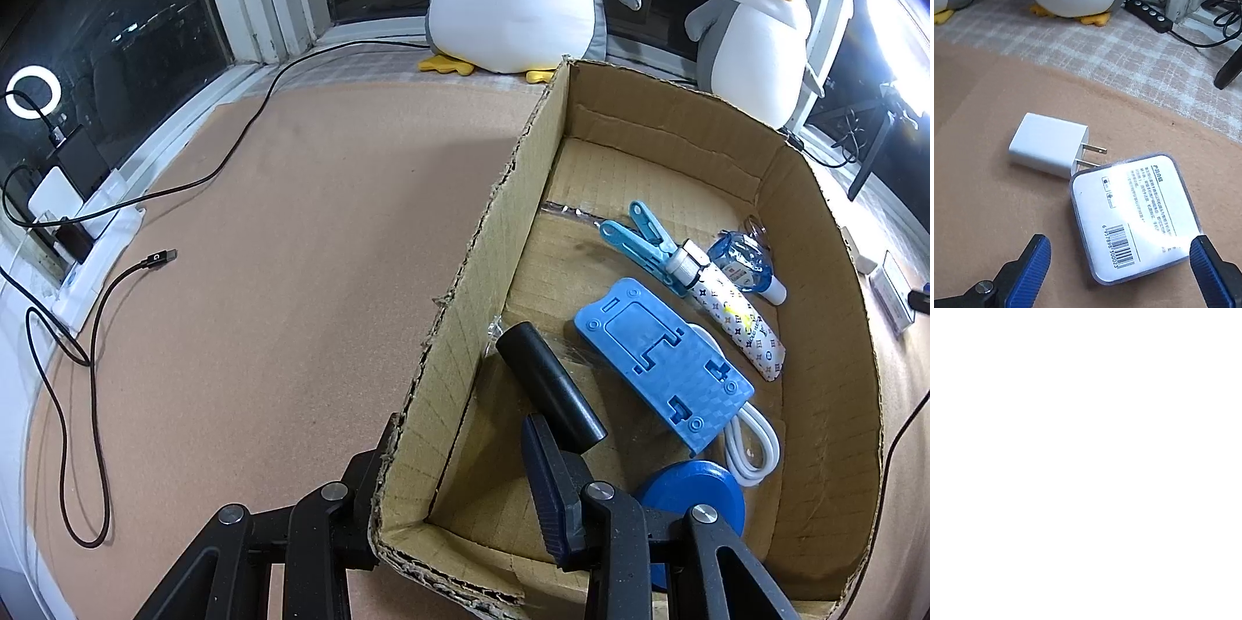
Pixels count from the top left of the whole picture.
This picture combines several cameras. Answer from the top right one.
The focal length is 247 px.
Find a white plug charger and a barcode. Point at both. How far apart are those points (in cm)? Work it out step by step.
White plug charger: pixel (1048, 148), depth ≈ 15.1 cm
Barcode: pixel (1119, 246), depth ≈ 12.8 cm
Gap across the image ≈ 7.1 cm
Depth gap = 15.1 − 12.8 = 2.3 cm
Distance = √(gap across the image² + depth gap²) = √(7.1² + 2.3²) = 7.5 cm
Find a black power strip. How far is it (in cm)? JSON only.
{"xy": [1150, 15], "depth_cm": 24.7}
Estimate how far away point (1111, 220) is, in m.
0.132
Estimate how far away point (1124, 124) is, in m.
0.190
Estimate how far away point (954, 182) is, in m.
0.158
